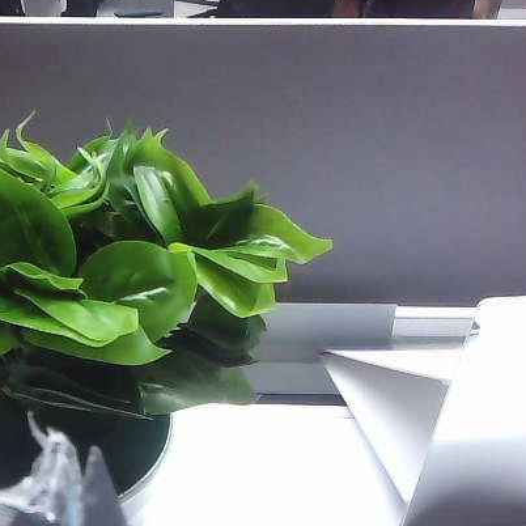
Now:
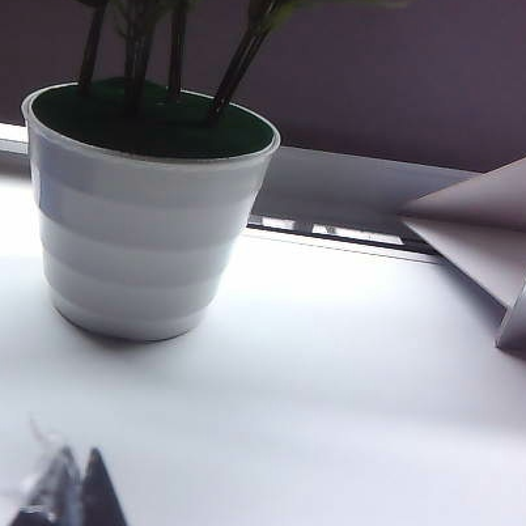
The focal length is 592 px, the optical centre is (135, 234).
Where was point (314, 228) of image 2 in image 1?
hidden
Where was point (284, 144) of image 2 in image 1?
hidden
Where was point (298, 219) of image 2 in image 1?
hidden
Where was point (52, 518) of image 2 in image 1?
on the gripper
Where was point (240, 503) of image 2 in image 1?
out of view
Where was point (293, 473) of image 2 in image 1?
out of view
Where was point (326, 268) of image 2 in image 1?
[252, 452]
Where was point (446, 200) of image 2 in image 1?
[357, 355]
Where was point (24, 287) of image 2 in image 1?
out of view
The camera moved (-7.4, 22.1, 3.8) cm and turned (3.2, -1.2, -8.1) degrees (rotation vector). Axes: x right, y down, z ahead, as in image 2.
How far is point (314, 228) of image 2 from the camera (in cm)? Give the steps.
In image 1: hidden, so can't triangulate
Depth ≈ 58.8 cm
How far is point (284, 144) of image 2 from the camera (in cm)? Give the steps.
In image 1: hidden, so can't triangulate
Depth ≈ 65.5 cm
